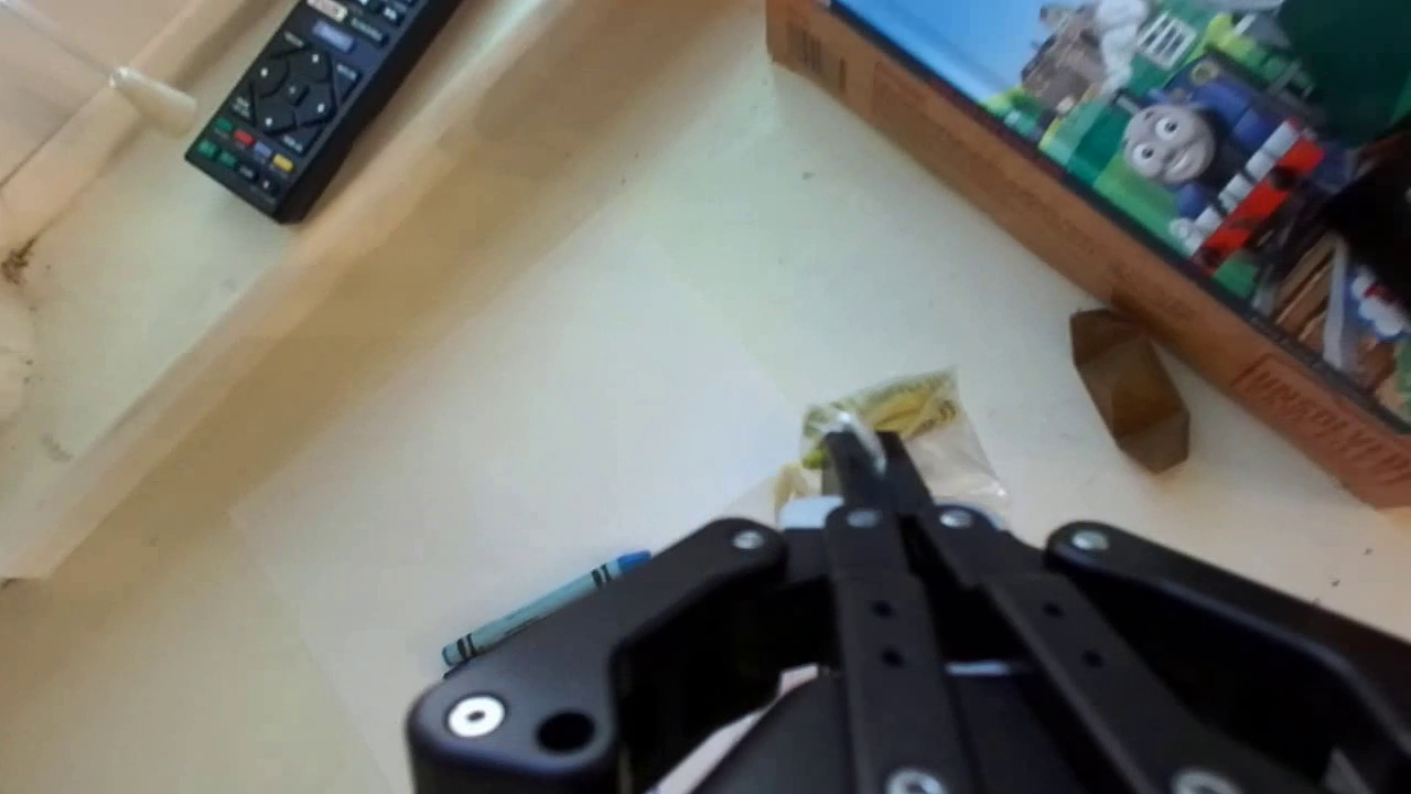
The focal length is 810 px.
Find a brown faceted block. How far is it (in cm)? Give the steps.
Location: (1130, 390)
Endpoints: (1091, 310), (1172, 467)
Span in the image = √((1172 - 1091)² + (467 - 310)²) = 177 px
Real span ≈ 6.3 cm
Depth = focal length · real span / span in the image = 810 · 6.3 / 177 = 28.8 cm
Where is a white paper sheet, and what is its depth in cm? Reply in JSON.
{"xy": [485, 440], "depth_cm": 34.4}
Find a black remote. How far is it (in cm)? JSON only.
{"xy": [298, 105], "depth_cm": 28.1}
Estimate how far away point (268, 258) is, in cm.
29.2
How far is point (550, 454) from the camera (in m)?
0.34
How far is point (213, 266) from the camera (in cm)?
29.4
